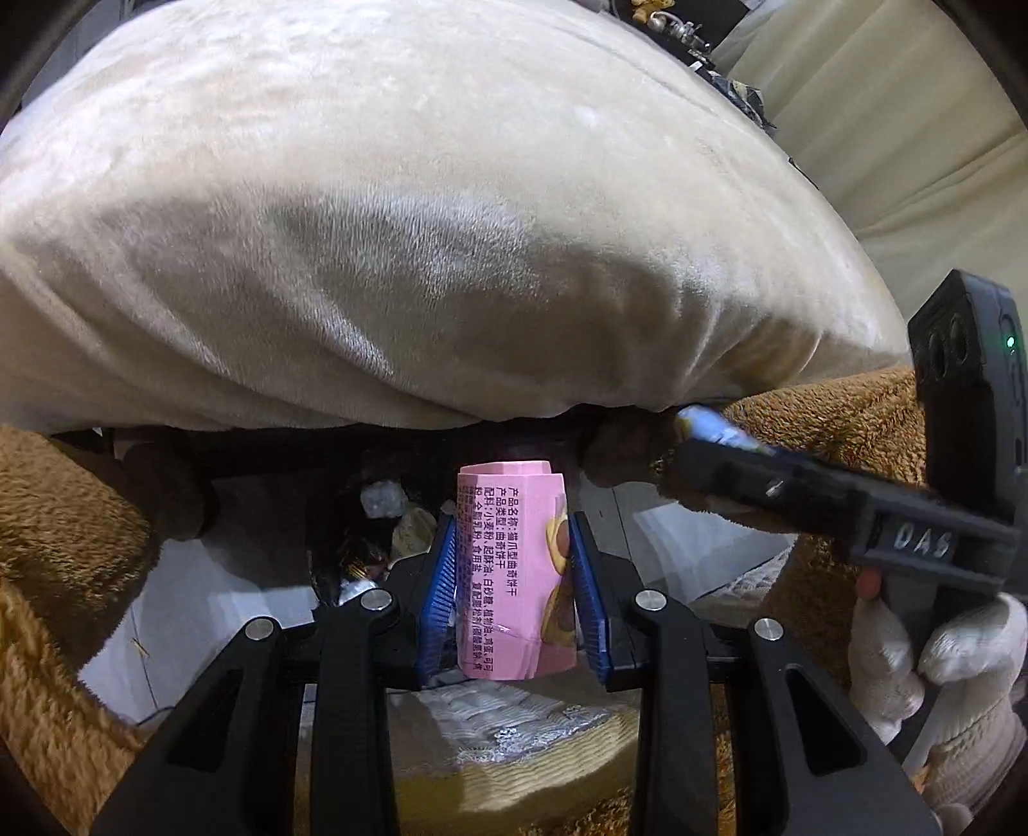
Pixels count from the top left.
In this picture, how far from the camera is the colourful wrapper at (515, 602), in m? Number only.
0.094
Is the colourful wrapper at (515, 602) more than 0.04 m in width? Yes or no?
No
